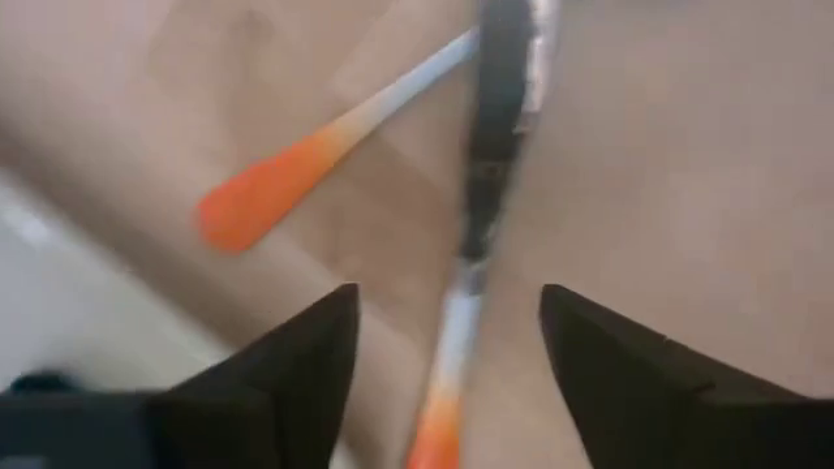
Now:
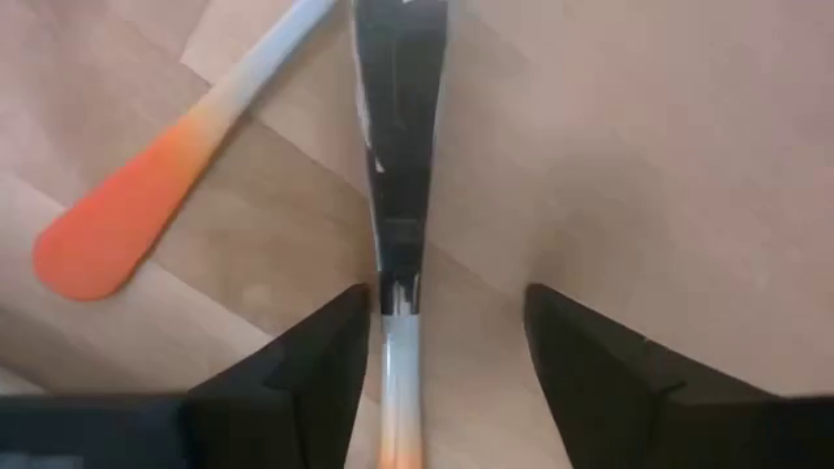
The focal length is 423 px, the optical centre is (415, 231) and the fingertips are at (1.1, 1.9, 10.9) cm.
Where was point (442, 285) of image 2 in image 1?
[500, 276]
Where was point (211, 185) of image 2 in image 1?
[335, 180]
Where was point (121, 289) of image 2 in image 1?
[252, 246]
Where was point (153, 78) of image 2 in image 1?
[305, 97]
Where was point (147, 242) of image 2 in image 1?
[278, 215]
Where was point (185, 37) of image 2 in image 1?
[334, 70]
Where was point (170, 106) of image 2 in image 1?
[313, 119]
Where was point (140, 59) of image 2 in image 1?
[298, 82]
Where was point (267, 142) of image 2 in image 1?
[385, 155]
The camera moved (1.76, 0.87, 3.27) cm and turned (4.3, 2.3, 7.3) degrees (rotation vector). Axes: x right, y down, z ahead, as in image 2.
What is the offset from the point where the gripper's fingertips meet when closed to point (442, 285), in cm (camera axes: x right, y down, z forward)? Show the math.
Same point in image 1: (500, 276)
Lens distortion: small
With the camera's turn undone = (500, 276) rotated by (-4.3, -2.3, -7.3) degrees = (490, 298)
Shift in x = 490 − 442 = 48 px
Pixels from centre = 490 − 415 = 75 px
Depth = (focal length × move right − pixels from centre × move ahead) ÷ shift = (423 × 1.76 − 75 × 3.27) ÷ 48 = (744.48 − 245.25) ÷ 48 = 499.23 ÷ 48 = 10.4 cm
Right of the camera = (x − centre x) × depth ÷ focal length = (442 − 415) × 10.4 ÷ 423 = 0.7 cm
Down from the camera = (y − centre y) × depth ÷ focal length = (285 − 231) × 10.4 ÷ 423 = 1.3 cm
Offset = (right, down, depth) − fingertips = (0.7, 1.3, 10.4) − (1.1, 1.9, 10.9) = (-0.4, -0.6, -0.5) cm
Between the fingers? yes
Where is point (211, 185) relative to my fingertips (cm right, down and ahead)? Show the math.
Same point in image 1: (335, 180)
Lens distortion: small
With the camera's turn undone = (335, 180) rotated by (-4.3, -2.3, -7.3) degrees = (314, 223)
Shift in x = 314 − 211 = 103 px
Pixels from centre = 314 − 415 = -101 px
Depth = (focal length × move right − pixels from centre × move ahead) ÷ shift = (423 × 1.76 − (-101) × 3.27) ÷ 103 = (744.48 − (-330.27)) ÷ 103 = 1074.75 ÷ 103 = 10.4 cm
Right of the camera = (x − centre x) × depth ÷ focal length = (211 − 415) × 10.4 ÷ 423 = -5.0 cm
Down from the camera = (y − centre y) × depth ÷ focal length = (185 − 231) × 10.4 ÷ 423 = -1.1 cm
Offset = (right, down, depth) − fingertips = (-5.0, -1.1, 10.4) − (1.1, 1.9, 10.9) = (-6.1, -3.0, -0.5) cm
Between the fingers? no
